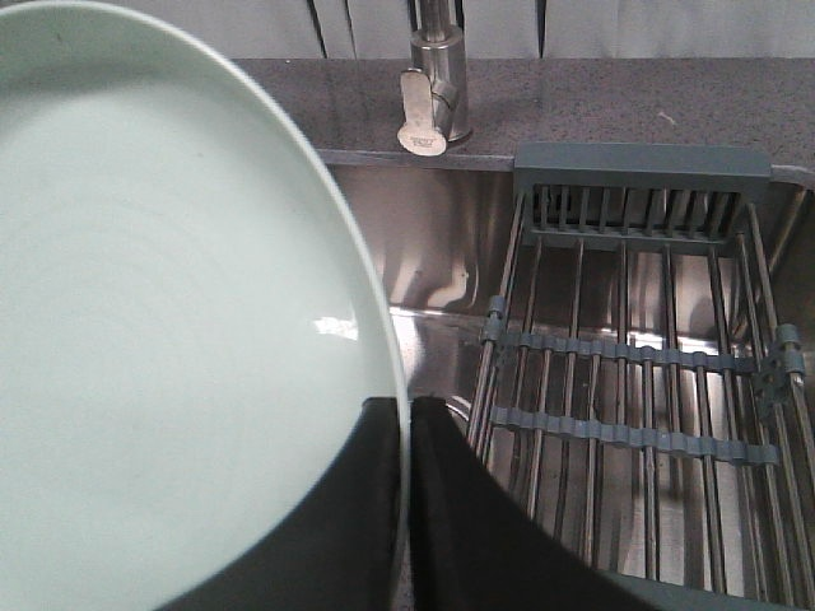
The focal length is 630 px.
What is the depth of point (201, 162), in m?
0.169
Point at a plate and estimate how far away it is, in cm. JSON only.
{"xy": [199, 343], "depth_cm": 16.9}
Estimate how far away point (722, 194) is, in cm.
50.7
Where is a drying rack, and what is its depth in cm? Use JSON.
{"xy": [544, 388], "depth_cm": 46.7}
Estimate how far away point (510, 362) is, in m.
0.492
